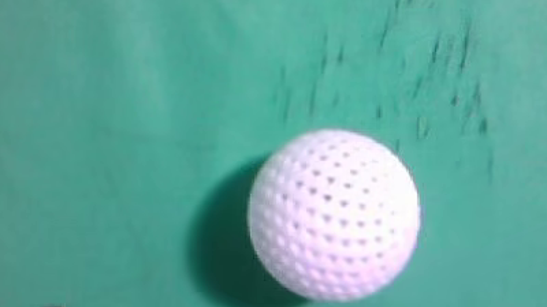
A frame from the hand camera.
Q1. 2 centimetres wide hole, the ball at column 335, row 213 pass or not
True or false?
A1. false

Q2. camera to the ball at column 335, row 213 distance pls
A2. 0.142 metres

